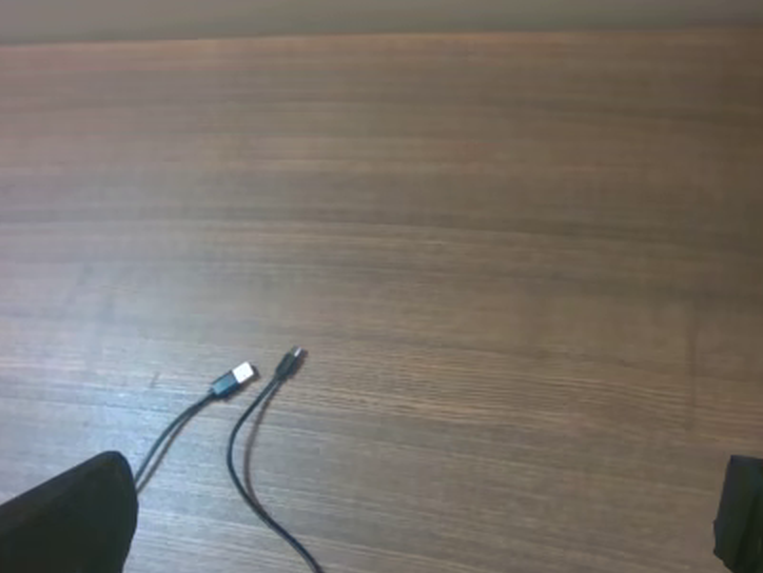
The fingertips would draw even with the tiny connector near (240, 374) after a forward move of 29.8 centimeters.
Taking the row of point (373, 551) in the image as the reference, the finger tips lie above it.
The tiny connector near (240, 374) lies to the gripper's left.
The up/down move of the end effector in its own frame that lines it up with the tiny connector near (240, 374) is 18.9 centimeters down.
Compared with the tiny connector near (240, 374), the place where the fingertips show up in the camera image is lower.
